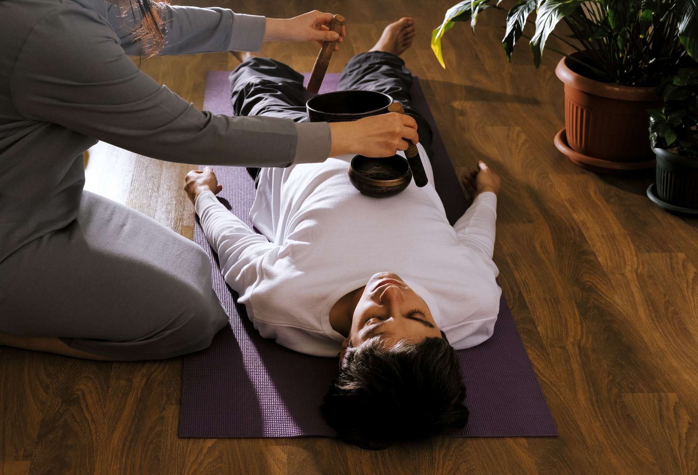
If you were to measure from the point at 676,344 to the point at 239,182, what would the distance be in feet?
4.35

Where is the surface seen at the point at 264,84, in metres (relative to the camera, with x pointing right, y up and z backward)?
(-0.29, 0.51, -2.12)

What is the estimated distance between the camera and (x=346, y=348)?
50.1 inches

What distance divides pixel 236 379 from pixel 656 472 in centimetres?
87

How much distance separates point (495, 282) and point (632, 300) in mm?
431

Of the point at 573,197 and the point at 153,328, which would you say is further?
the point at 573,197

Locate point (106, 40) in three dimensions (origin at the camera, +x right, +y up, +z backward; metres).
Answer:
(-0.41, 0.33, -1.07)

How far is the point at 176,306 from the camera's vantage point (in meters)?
1.36

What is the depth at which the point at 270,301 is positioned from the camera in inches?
53.8

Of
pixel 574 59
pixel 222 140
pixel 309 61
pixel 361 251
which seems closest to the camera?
pixel 222 140

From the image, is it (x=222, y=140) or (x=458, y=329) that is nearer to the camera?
(x=222, y=140)

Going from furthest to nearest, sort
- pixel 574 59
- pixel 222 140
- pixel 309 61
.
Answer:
pixel 309 61 → pixel 574 59 → pixel 222 140

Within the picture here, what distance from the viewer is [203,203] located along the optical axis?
1.81 m

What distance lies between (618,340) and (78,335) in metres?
1.25

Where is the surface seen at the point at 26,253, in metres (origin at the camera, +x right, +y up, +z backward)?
(-0.65, -0.03, -1.27)

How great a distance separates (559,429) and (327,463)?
49 centimetres

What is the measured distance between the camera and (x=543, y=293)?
5.48 feet

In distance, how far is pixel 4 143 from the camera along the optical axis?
3.81ft

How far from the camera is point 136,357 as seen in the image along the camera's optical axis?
1.43 m

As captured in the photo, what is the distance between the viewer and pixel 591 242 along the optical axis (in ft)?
6.09

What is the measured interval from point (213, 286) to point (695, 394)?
1176 mm

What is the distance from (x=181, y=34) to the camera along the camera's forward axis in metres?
1.63

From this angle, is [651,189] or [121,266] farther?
[651,189]
